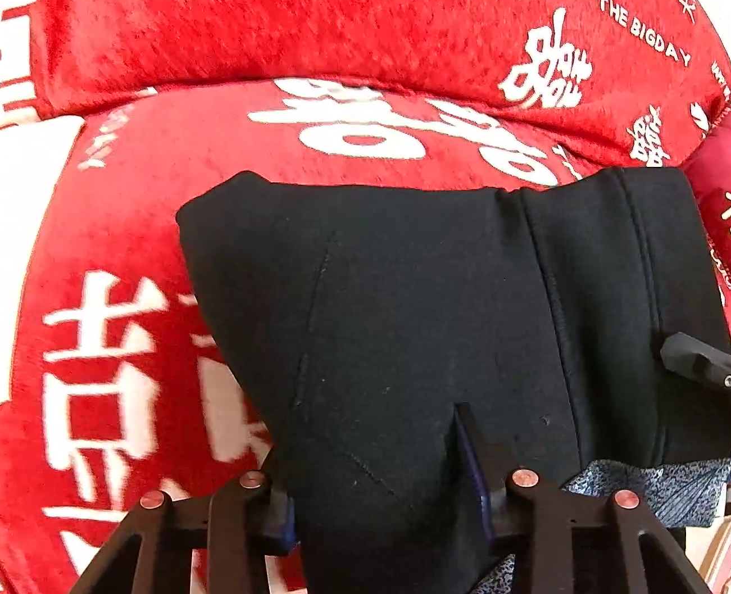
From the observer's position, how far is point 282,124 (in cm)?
29.6

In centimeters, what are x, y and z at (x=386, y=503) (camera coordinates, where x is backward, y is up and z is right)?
(-9.7, -6.5, 0.6)

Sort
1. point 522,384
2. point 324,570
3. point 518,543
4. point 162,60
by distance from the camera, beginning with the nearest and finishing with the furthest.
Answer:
point 518,543
point 324,570
point 522,384
point 162,60

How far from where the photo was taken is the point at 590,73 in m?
0.393

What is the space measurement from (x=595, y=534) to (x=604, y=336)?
11.1 centimetres

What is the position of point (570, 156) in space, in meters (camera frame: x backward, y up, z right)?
(-0.489, 0.246, 0.342)

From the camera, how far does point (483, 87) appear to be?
0.410m

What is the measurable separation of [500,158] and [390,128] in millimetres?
137

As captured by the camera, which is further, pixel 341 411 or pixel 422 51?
pixel 422 51

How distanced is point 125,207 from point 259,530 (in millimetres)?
237

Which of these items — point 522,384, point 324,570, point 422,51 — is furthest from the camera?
point 422,51

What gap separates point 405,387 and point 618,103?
2.176 ft

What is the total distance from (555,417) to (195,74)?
451 millimetres

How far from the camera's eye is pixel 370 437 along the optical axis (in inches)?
4.20

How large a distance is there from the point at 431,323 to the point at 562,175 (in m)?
0.422

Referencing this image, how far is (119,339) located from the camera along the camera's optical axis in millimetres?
158

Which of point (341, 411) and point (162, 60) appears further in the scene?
point (162, 60)

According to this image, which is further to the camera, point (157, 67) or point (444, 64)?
point (444, 64)

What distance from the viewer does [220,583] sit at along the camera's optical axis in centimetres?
4.5

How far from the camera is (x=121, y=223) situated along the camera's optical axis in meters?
0.197

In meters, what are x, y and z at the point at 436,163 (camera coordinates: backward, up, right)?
(-0.315, 0.129, 0.066)

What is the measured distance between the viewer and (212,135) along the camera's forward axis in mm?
269

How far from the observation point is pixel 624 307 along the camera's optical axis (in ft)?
0.455
